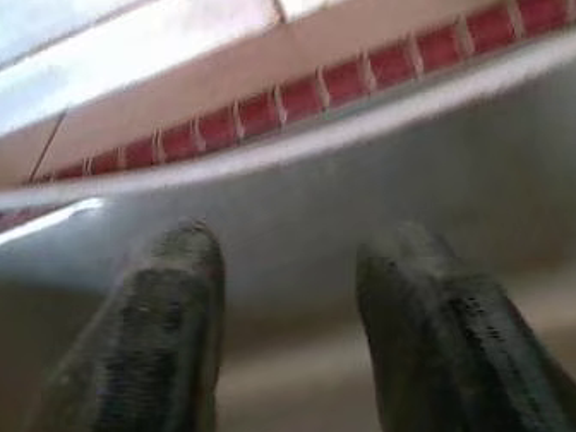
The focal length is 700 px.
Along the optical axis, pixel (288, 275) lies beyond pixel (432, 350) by 10 inches.
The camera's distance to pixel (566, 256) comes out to 12 inches.
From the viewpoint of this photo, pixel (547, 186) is 11 inches away.
